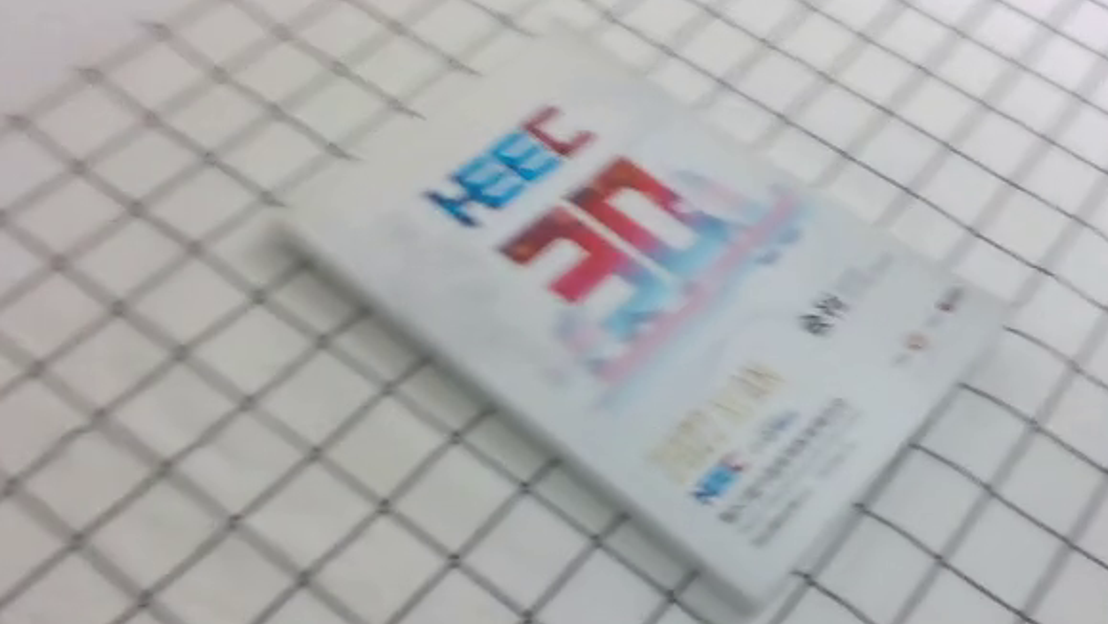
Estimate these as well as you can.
- is the book near (716, 341) over 20cm wide
- Yes.
